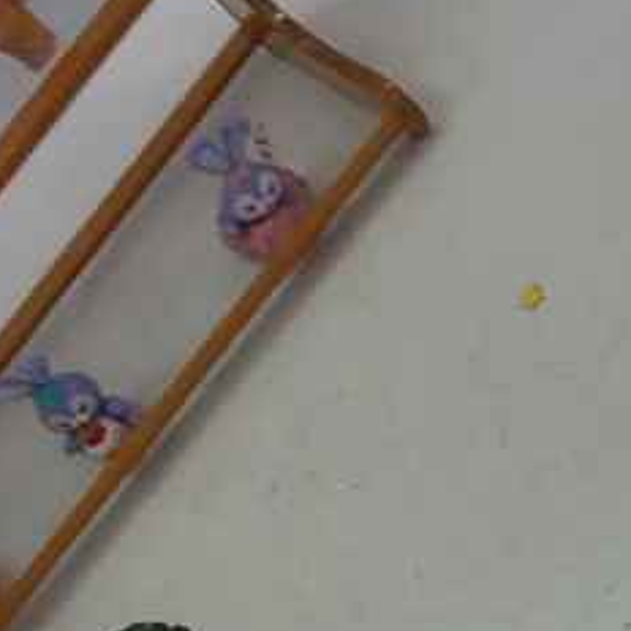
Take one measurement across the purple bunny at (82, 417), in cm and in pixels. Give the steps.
Real size ≈ 6.8 cm
Endpoints: (9, 376), (123, 440)
Size in the image = √((123 - 9)² + (440 - 376)²) = 131 px
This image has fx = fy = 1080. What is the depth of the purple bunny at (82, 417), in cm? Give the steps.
Depth = focal length · real size / size in the image = 1080 · 6.8 / 131 = 56.1 cm
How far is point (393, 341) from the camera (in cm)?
54.5
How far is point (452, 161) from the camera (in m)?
0.571
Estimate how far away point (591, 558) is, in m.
0.444
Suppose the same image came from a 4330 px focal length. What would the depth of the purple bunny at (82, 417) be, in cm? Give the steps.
Depth = focal length · real size / size in the image = 4330 · 6.8 / 131 = 224.8 cm
